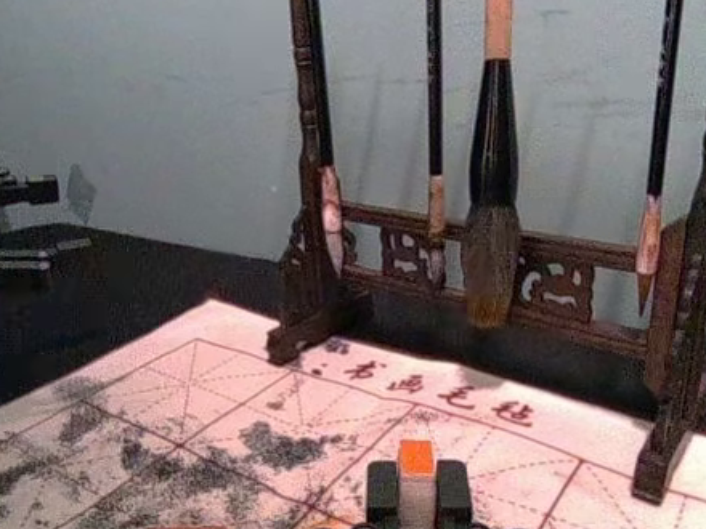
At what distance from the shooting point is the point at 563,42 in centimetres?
42.7

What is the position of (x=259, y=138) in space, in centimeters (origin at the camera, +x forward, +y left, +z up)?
(62.5, 9.1, 12.3)

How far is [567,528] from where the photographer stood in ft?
0.911

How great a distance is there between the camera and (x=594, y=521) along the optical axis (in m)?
0.279

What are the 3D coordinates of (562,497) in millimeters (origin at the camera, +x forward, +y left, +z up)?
(296, -101, -113)

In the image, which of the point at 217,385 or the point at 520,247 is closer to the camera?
the point at 520,247

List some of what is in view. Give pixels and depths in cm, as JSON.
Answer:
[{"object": "block", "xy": [417, 457], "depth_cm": 15.2}]

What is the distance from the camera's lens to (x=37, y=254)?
357 millimetres

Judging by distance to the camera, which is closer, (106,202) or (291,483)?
(291,483)

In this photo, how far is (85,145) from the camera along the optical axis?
2.573 feet

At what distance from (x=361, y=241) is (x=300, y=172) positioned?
0.151 metres

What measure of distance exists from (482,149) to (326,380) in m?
0.189

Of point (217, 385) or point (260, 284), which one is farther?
point (260, 284)

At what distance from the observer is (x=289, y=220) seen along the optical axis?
0.632 m

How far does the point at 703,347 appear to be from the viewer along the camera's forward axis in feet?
1.002

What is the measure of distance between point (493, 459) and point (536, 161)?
0.233 meters

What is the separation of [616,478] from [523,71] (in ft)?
0.934

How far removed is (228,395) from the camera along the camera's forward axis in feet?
1.363
